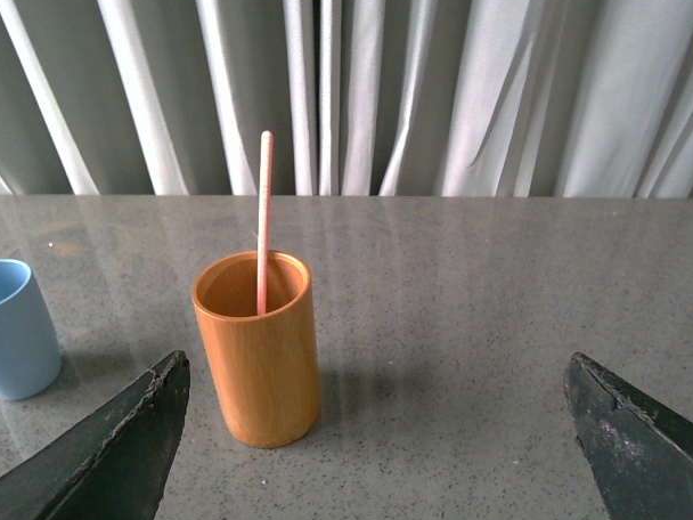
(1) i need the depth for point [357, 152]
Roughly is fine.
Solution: 665 mm
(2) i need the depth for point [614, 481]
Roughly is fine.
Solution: 85 mm
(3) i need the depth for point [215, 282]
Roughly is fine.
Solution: 326 mm
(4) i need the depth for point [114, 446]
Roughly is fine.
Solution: 70 mm
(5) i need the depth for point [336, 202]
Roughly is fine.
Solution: 694 mm
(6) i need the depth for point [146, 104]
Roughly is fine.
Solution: 636 mm
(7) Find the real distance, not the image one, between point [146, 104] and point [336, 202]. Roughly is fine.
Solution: 305 mm
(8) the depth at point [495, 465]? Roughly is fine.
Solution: 332 mm
